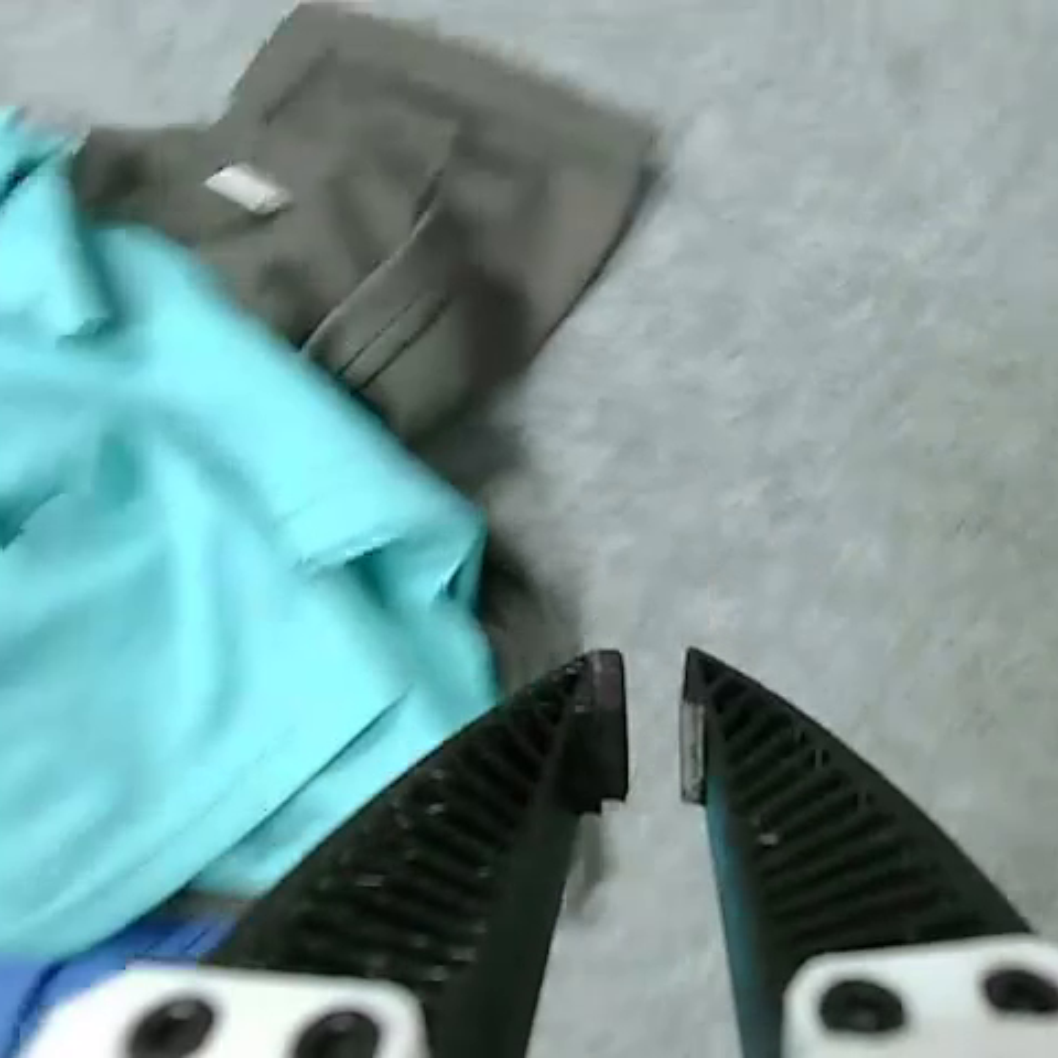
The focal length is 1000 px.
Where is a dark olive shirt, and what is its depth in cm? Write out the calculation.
Pixel: (406, 199)
Opposite edges: (243, 73), (571, 312)
Size in the image = sqrt((571 - 243)^2 + (312 - 73)^2) = 406 px
Actual size: about 12.4 cm
Distance from the camera = focal length * actual size / size in the image = 1000 * 12.4 / 406 = 30.5 cm
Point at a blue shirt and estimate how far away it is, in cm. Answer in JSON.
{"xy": [73, 970], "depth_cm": 25.0}
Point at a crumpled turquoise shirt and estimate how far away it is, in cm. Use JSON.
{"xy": [186, 598], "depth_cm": 25.9}
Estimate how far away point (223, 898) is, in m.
0.253
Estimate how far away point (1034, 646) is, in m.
0.297
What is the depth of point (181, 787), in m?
0.250
